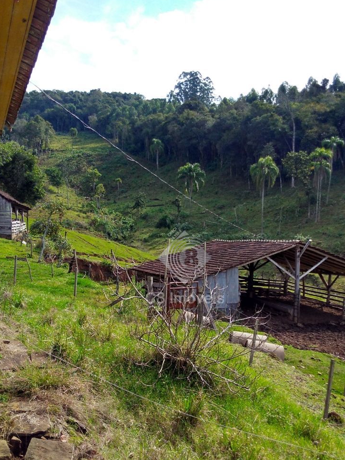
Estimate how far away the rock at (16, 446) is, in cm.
413.3
